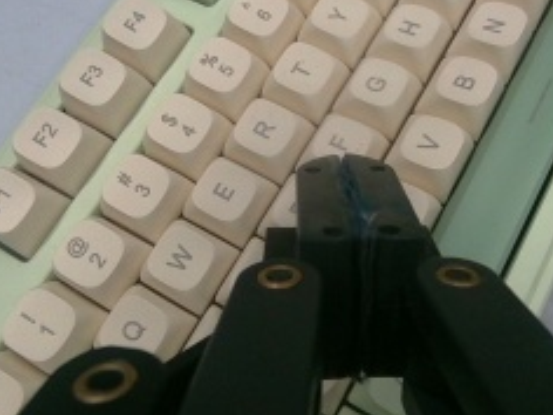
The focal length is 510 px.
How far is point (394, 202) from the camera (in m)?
0.09
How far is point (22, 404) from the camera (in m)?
0.11
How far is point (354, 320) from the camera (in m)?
0.09
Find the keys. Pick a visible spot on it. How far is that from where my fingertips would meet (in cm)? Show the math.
Where the fingertips would meet: at (337, 210), depth ≈ 10.8 cm
Keys: at (228, 198), depth ≈ 12.1 cm
Ahead = object depth - fingertip depth = 12.1 - 10.8 = 1.3 cm
Right of the fingertips ≈ -2.5 cm
Down from the fingertips ≈ -0.4 cm
Distance = sqrt(ahead^2 + right^2 + down^2) = sqrt(1.3^2 + (-2.5)^2 + (-0.4)^2) = 2.8 cm
